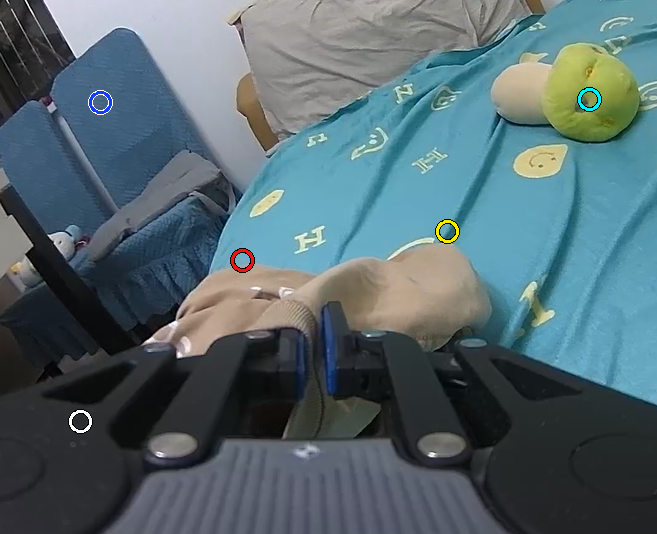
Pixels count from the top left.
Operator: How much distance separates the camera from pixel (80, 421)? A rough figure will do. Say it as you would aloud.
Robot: Six centimetres
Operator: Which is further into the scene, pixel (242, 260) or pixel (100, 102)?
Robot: Pixel (100, 102)
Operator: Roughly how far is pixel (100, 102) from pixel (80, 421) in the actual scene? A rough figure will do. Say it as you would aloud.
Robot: One hundred forty-one centimetres
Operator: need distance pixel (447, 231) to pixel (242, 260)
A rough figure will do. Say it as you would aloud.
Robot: Thirty-two centimetres
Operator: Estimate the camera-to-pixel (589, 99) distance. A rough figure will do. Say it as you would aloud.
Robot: Forty centimetres
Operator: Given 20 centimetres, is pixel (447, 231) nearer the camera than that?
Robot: No
